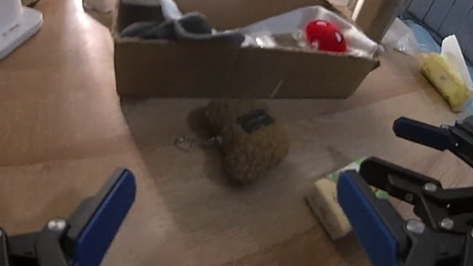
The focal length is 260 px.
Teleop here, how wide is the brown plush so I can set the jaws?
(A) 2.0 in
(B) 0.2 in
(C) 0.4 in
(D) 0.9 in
(A)

